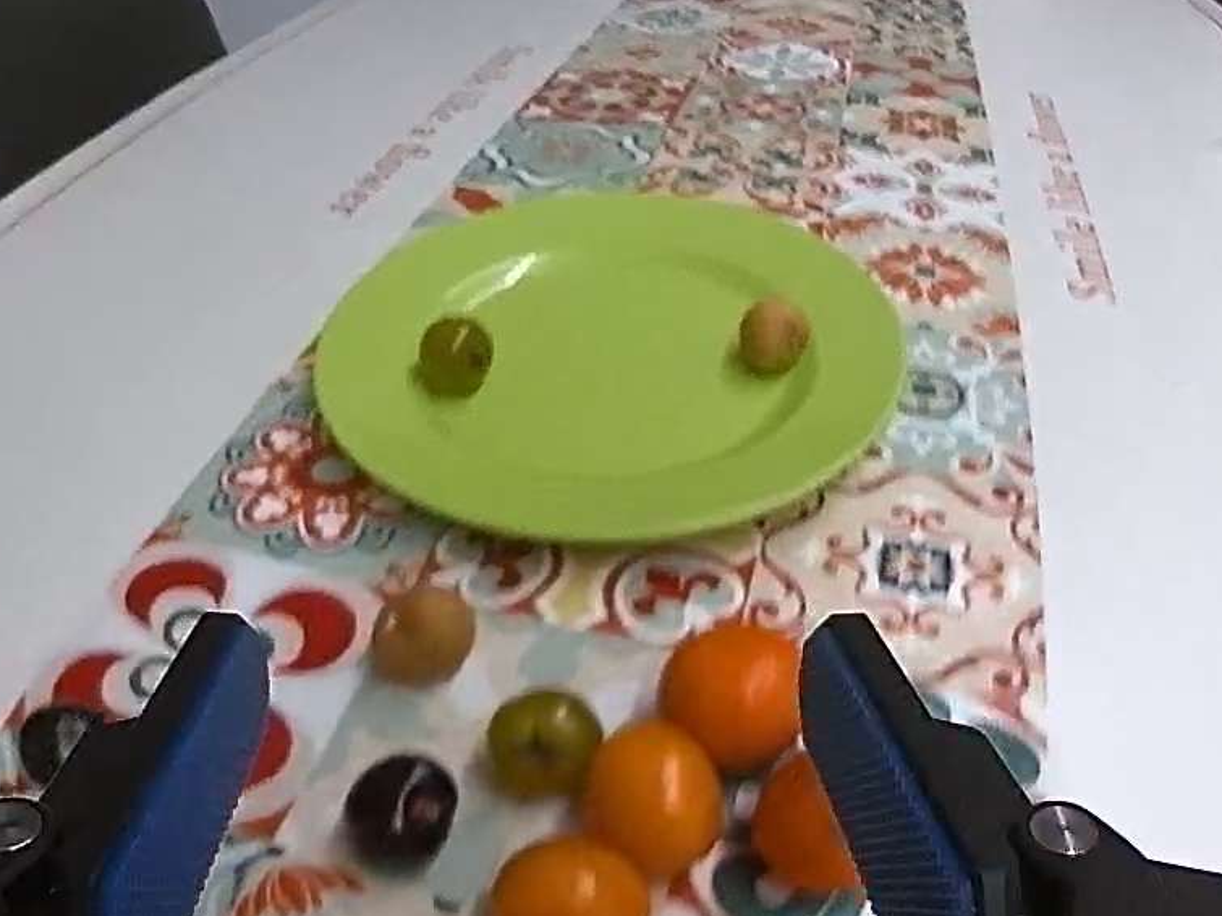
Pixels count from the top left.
If this photo were rotated a quarter turn counterclockwise, would the orange located at (x=648, y=795) end up above or below the brown round fruit located at (x=423, y=633)?
Above
Should a gripper that must stay clear of the brown round fruit located at (x=423, y=633) avoid moving left from the orange located at (x=648, y=795), as seen by the camera?
Yes
